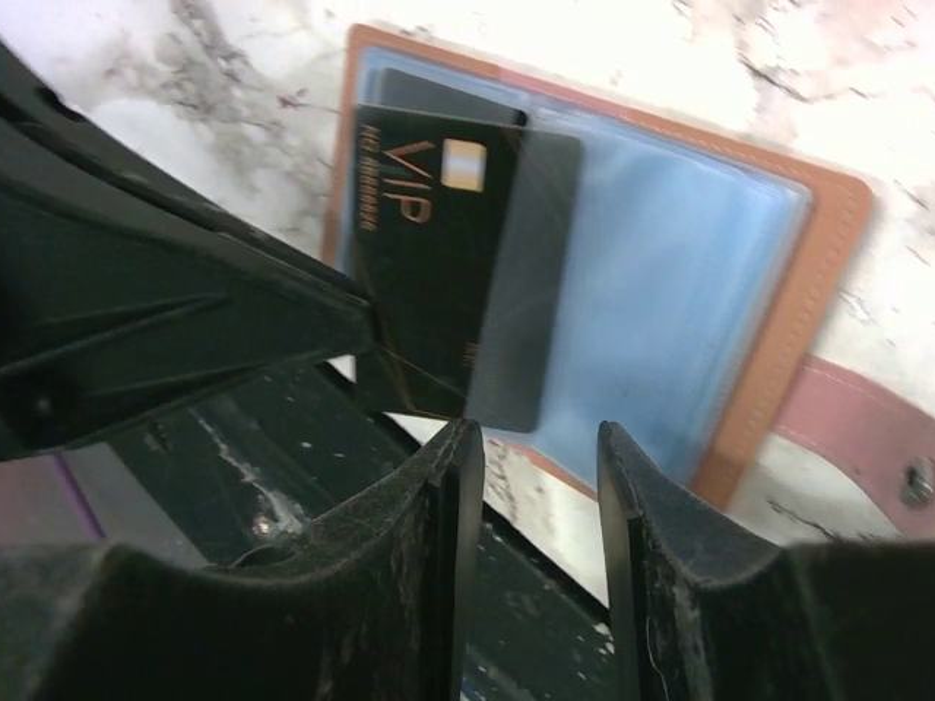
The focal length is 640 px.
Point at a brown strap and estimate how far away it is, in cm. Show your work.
Position in the image: (903, 456)
Endpoints: (852, 479), (902, 399)
Size in the image = sqrt((902 - 852)^2 + (479 - 399)^2) = 94 px
Physical size ≈ 2.2 cm
Distance = focal length * physical size / size in the image = 640 * 2.2 / 94 = 15.0 cm
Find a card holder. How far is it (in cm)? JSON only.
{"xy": [791, 205], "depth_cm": 14.4}
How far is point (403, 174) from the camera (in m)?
0.152
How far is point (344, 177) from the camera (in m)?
0.215
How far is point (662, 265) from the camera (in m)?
0.156
